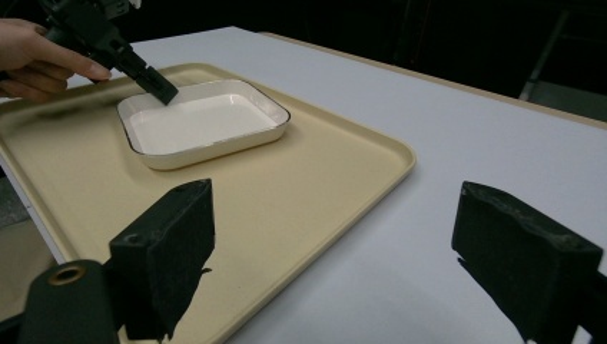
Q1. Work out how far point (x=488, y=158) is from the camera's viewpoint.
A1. About 31.7 cm

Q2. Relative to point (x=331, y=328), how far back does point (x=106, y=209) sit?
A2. About 6.1 cm

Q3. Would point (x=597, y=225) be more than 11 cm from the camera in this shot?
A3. Yes

